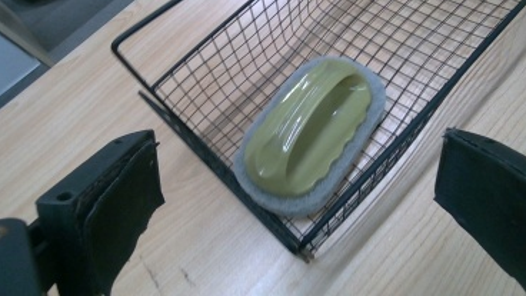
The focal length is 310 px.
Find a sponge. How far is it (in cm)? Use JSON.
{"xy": [308, 133], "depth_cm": 21.4}
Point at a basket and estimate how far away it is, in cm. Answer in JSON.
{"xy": [406, 13], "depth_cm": 29.0}
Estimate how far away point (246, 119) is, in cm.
27.4
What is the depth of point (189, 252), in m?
0.234
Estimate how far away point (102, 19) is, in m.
1.344
